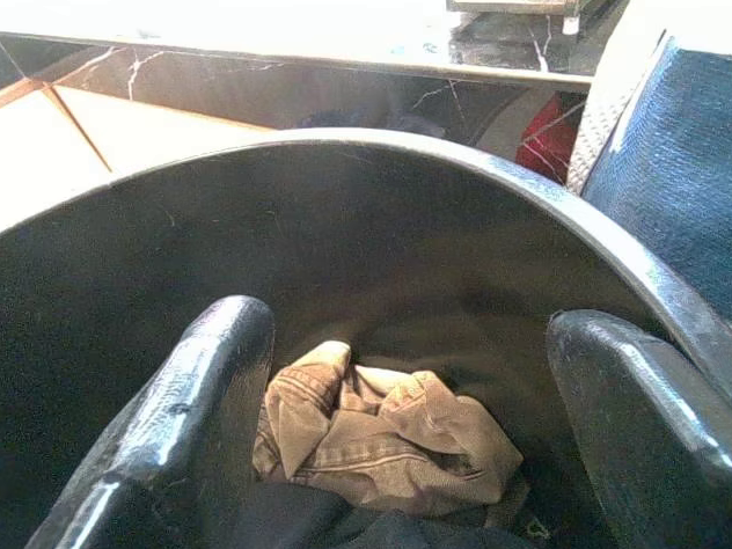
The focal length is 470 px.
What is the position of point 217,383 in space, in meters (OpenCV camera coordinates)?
(-0.021, 0.016, 0.067)

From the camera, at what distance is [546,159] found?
347 millimetres

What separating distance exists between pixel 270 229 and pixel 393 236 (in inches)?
2.23

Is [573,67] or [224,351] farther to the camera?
[573,67]

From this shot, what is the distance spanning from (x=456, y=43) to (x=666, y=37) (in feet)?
0.608

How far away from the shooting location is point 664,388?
0.066 m

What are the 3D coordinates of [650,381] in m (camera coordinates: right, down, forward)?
(0.041, 0.015, 0.068)

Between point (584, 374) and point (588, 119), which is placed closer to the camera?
point (584, 374)

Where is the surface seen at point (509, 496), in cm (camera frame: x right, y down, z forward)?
(6.8, 10.6, 22.4)

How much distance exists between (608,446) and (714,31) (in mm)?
200

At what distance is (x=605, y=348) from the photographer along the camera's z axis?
0.264ft

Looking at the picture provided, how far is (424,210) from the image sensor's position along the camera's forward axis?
0.581 feet

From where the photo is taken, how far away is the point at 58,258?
0.652 feet

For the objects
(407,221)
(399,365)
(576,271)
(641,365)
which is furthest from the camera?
(399,365)

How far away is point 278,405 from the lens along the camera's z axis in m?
0.258

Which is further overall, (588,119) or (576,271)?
(588,119)

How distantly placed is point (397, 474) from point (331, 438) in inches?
1.66

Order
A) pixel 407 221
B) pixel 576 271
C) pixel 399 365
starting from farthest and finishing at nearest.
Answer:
pixel 399 365
pixel 407 221
pixel 576 271

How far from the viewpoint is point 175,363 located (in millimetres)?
70

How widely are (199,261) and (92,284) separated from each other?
4.7 cm

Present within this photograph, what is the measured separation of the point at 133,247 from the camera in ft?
0.685

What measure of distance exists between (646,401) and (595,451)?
2.1cm

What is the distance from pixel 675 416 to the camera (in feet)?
0.202
